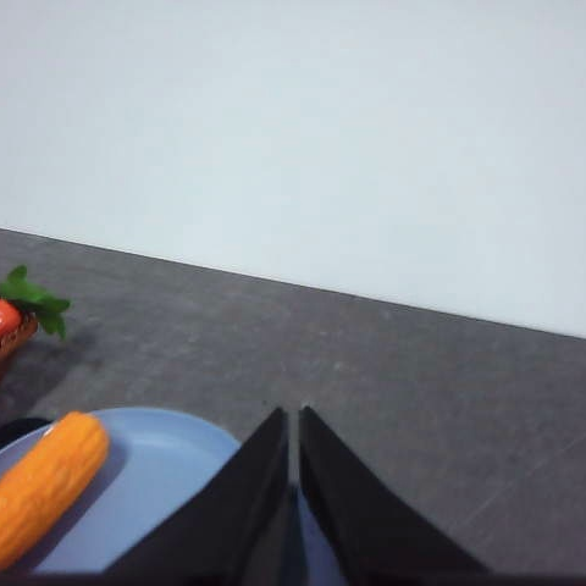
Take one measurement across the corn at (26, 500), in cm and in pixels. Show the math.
Physical size ≈ 4.4 cm
Opposite edges: (2, 478), (53, 525)
Size in pixels = √((53 - 2)² + (525 - 478)²) = 69 px
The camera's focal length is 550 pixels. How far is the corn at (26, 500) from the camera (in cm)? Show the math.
Distance = focal length × physical size / size in pixels = 550 × 4.4 / 69 = 35.1 cm
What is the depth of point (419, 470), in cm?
46.2
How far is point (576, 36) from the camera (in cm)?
59.1
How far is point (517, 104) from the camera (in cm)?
63.1
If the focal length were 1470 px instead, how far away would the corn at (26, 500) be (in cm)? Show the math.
Distance = focal length × physical size / size in pixels = 1470 × 4.4 / 69 = 93.7 cm
